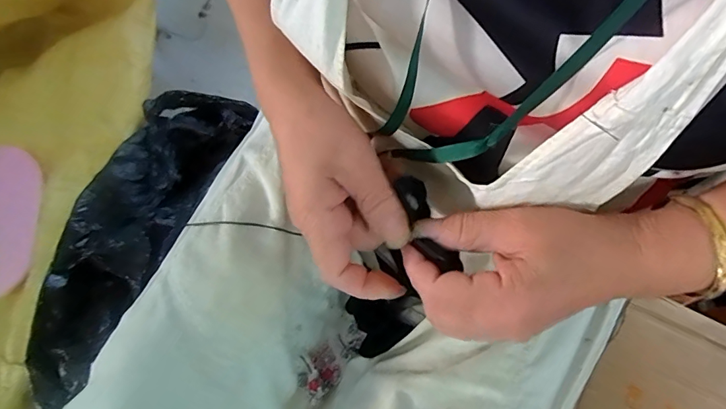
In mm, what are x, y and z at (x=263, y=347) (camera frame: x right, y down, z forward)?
(-74, 106, 327)

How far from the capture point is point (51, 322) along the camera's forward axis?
1.698 ft

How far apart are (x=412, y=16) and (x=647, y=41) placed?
0.344 feet

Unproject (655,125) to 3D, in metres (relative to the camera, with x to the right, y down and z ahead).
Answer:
(0.114, -0.031, 0.178)

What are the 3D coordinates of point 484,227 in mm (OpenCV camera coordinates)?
(69, 13, 253)

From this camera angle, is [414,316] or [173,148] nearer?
[414,316]

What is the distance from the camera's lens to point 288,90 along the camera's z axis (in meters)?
0.266

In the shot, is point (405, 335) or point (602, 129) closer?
point (602, 129)

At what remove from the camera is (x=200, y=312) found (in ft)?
1.031

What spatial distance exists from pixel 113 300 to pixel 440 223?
44.9 cm

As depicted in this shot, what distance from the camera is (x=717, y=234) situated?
23.9cm

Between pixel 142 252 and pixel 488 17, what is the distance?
18.57 inches

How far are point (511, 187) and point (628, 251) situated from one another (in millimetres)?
71

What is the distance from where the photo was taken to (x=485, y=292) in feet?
0.776

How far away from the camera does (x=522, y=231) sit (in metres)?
0.243

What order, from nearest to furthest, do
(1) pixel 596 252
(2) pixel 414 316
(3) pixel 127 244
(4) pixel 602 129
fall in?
1. (4) pixel 602 129
2. (1) pixel 596 252
3. (2) pixel 414 316
4. (3) pixel 127 244

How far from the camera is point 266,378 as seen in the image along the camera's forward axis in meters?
0.335

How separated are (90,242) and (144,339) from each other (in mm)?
316

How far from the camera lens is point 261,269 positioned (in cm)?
32.9

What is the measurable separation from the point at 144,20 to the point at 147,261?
1.503 ft

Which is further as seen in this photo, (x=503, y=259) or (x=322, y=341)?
(x=322, y=341)

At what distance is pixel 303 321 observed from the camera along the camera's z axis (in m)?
0.368

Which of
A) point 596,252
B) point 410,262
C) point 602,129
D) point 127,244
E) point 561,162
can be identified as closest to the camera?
point 602,129
